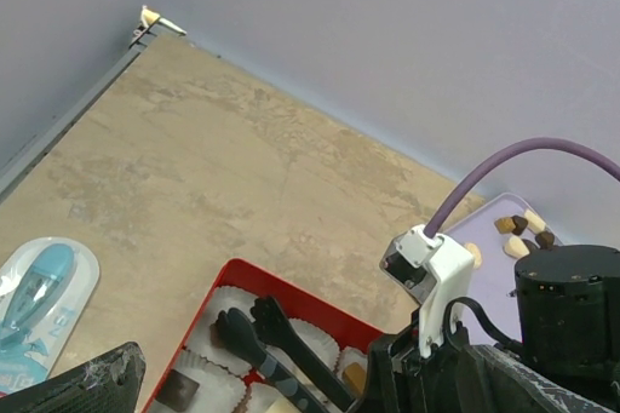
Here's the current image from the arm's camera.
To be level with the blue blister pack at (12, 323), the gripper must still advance 15.7 cm.
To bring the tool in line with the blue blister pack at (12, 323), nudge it left.
